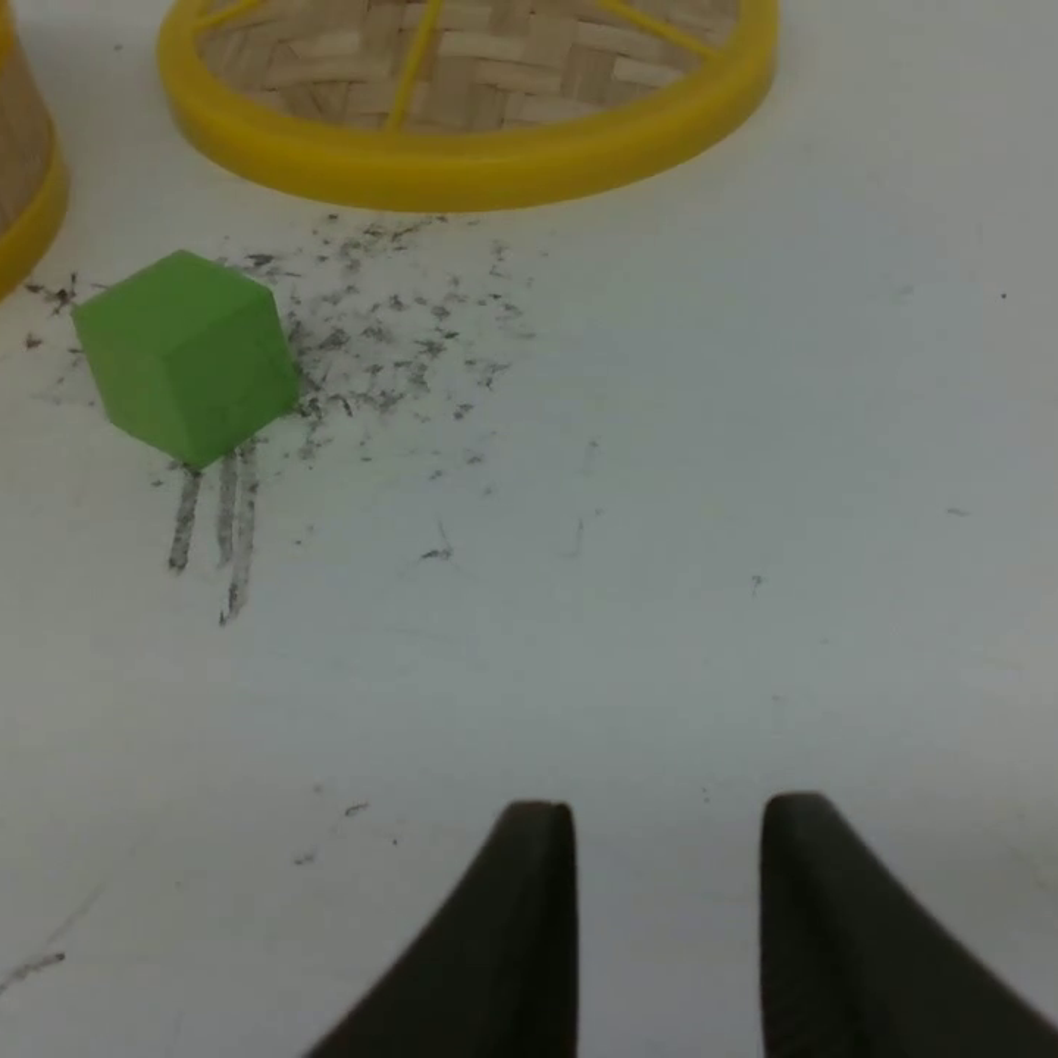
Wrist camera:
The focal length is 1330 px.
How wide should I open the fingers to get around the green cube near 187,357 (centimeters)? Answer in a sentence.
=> The green cube near 187,357 measures 5.1 centimeters across.
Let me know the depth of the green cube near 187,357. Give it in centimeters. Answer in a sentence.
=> The range from the camera to the green cube near 187,357 is 31.6 centimeters.
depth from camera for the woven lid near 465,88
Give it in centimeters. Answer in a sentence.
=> Measured from the camera, the woven lid near 465,88 is 43.0 centimeters away.
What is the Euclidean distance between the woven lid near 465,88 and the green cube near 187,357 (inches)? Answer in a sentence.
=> In the real scene, the woven lid near 465,88 and the green cube near 187,357 are separated by 6.4 inches, point to point.
